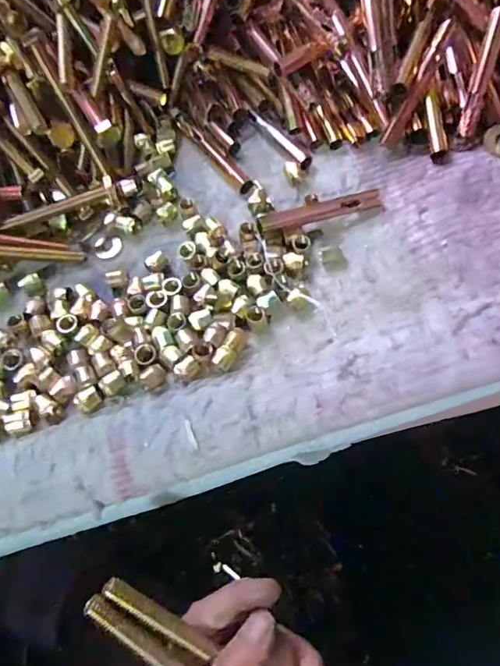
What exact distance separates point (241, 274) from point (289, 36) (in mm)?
196

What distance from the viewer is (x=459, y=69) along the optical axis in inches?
12.99

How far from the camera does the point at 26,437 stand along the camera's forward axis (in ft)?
0.854

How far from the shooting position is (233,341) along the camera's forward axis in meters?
0.275

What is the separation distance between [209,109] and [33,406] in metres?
0.243

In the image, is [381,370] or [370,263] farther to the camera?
[370,263]

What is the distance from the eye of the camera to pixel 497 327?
10.45 inches

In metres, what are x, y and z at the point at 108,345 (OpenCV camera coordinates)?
(-0.083, 0.007, 0.278)

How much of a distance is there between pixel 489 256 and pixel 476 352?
0.209 ft

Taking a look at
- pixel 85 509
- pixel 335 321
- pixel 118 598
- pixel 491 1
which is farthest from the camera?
pixel 491 1

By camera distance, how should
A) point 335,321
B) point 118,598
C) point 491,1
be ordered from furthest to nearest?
point 491,1, point 335,321, point 118,598

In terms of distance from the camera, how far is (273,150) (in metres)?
0.348

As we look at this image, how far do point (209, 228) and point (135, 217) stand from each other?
52mm

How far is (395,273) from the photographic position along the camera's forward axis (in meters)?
0.293

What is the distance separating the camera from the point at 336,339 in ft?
0.897

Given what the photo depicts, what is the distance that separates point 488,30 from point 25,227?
0.335 metres

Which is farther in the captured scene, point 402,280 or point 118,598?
point 402,280

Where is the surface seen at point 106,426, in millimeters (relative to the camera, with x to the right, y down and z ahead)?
(-78, 50, 261)

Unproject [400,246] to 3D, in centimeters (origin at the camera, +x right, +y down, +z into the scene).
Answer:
(9.4, -5.4, 29.9)

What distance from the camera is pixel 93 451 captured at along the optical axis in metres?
0.257

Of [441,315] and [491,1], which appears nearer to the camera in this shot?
[441,315]

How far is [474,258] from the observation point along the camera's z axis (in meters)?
0.285

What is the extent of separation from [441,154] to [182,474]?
0.866 ft
